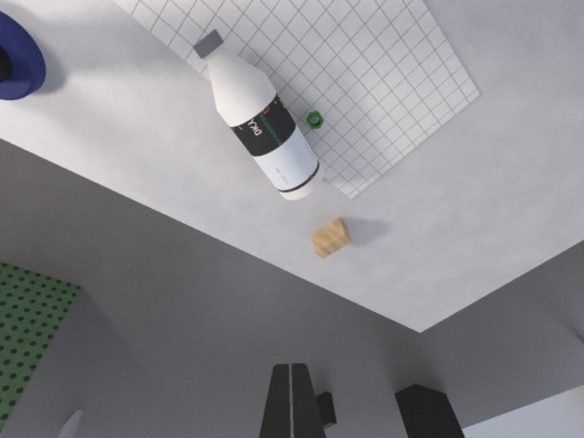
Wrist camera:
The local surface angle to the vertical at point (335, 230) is 0 degrees.
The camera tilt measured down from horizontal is 50 degrees.
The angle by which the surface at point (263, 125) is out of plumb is 79 degrees.
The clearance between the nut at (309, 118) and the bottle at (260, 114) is 1.7 centimeters.
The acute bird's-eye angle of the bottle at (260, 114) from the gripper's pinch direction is 60 degrees.
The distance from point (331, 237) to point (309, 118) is 20.0 centimeters.
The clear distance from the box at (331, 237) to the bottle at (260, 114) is 12.0 centimeters.
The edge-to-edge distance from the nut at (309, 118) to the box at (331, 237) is 17.2 centimeters.
